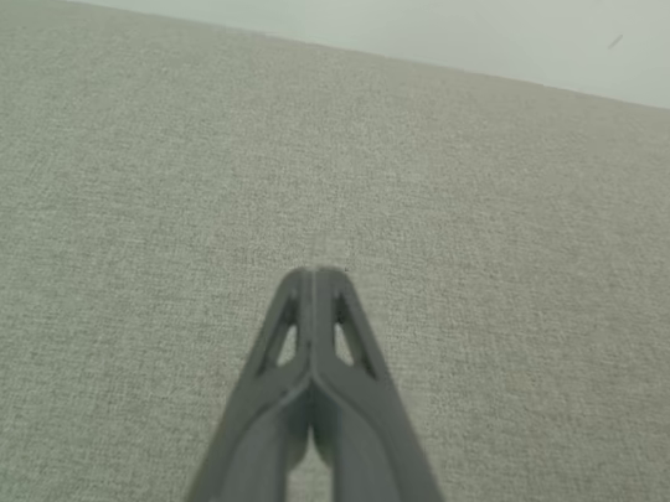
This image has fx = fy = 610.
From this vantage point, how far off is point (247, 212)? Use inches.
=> 9.7
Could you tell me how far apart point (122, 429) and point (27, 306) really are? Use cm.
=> 5.7
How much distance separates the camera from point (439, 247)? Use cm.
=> 25.3
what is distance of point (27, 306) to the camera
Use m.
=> 0.195
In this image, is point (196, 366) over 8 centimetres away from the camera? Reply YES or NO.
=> YES.
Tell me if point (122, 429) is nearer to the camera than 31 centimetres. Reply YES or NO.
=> YES.
